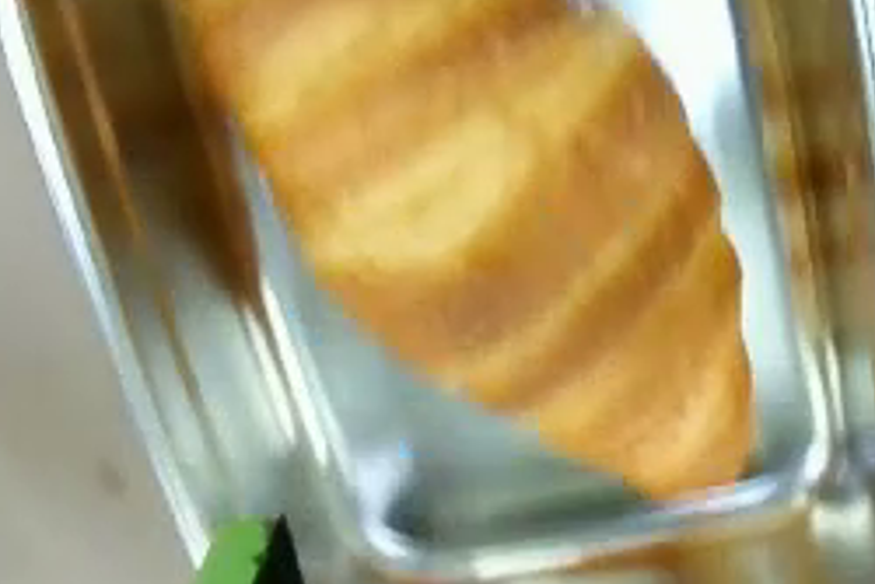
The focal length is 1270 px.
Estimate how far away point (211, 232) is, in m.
0.24
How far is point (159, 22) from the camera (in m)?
0.22
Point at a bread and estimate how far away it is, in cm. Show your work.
Pixel: (484, 169)
Edge pixels: (313, 265), (661, 69)
Apparent size = √((661 − 313)² + (265 − 69)²) = 399 px
Physical size ≈ 6.6 cm
Depth = focal length × physical size / apparent size = 1270 × 6.6 / 399 = 21.0 cm
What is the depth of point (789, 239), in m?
0.25
